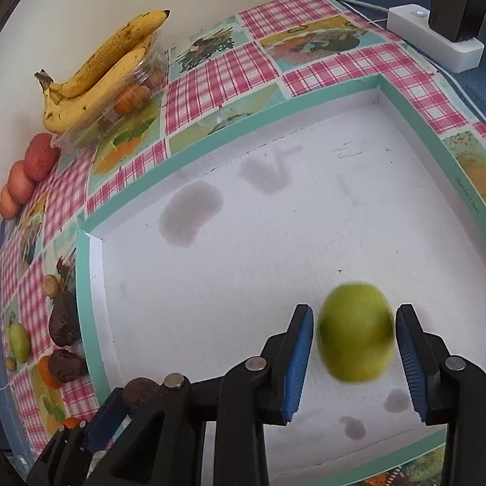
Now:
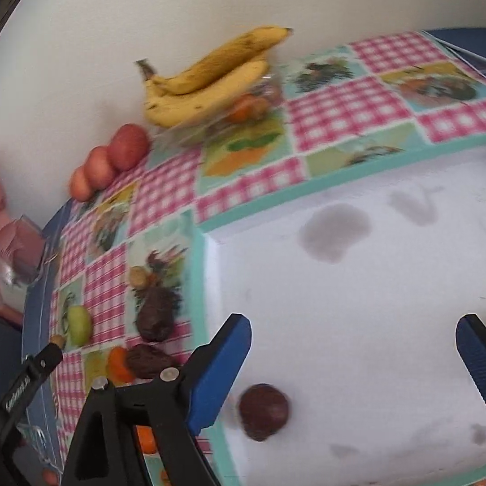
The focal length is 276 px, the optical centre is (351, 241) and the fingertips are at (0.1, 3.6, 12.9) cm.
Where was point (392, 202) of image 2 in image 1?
[243, 172]
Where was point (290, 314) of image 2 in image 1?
[155, 305]
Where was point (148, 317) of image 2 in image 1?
[56, 323]
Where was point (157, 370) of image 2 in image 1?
[70, 372]
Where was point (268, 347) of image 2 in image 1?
[142, 340]
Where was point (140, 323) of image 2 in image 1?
[51, 330]
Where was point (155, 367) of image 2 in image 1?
[68, 370]
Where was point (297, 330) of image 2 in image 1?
[161, 321]
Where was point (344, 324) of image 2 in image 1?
[197, 311]
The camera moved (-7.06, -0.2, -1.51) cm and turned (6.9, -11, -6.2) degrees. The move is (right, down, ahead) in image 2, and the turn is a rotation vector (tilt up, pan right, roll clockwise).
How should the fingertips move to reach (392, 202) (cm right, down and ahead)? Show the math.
Match in image 1: (243, 172)
Lens distortion: too large to triangulate
Depth ≈ 22.1 cm
Right of the camera = (x − centre x) × depth ÷ focal length = (392 − 351) × 22.1 ÷ 276 = 3.3 cm
Down from the camera = (y − centre y) × depth ÷ focal length = (202 − 241) × 22.1 ÷ 276 = -3.1 cm
Offset = (right, down, depth) − fingertips = (3.3, -3.1, 22.1) − (0.1, 3.6, 12.9) = (3.2, -6.7, 9.2) cm
Would closing now pinch that exact spot? no
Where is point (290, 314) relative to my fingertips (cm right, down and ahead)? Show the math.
Match in image 1: (155, 305)
Lens distortion: too large to triangulate
Depth ≈ 19.4 cm
Right of the camera ≈ -4.5 cm
Down from the camera ≈ 5.3 cm
Offset = (right, down, depth) − fingertips = (-4.5, 5.3, 19.4) − (0.1, 3.6, 12.9) = (-4.6, 1.7, 6.5) cm
Would closing now pinch that exact spot? no
